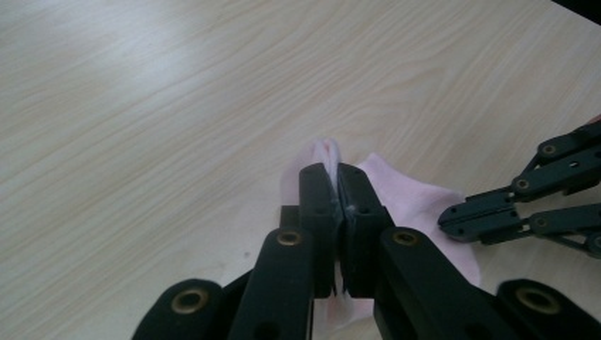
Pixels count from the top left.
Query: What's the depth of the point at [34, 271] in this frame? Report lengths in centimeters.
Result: approx. 16.5 centimeters
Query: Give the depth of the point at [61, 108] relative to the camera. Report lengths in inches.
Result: approx. 8.4 inches
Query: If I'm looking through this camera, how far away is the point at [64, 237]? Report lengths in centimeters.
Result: approx. 17.4 centimeters
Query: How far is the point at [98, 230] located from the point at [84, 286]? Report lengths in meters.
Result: approx. 0.031 meters
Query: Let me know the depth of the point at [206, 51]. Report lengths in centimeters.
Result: approx. 25.3 centimeters
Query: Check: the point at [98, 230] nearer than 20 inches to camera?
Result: yes
